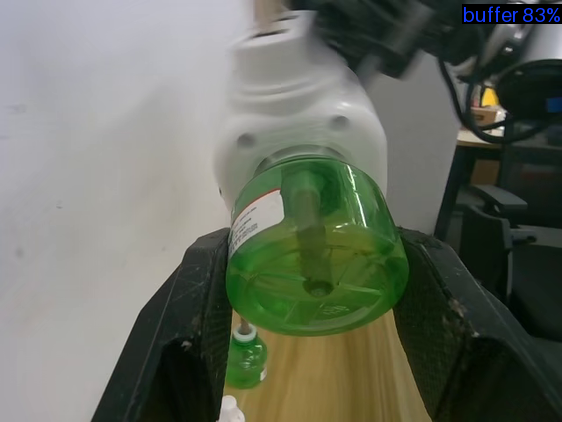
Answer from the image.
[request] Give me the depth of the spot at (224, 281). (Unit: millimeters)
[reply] 78
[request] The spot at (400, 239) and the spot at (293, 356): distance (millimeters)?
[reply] 319
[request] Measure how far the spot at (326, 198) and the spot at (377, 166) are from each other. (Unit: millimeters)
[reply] 33
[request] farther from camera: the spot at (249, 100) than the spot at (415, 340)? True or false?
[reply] true
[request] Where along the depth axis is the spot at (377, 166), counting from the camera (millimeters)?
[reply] 101
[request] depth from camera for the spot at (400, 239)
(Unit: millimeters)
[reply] 79
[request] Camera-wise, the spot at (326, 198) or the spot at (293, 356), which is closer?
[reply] spot at (326, 198)
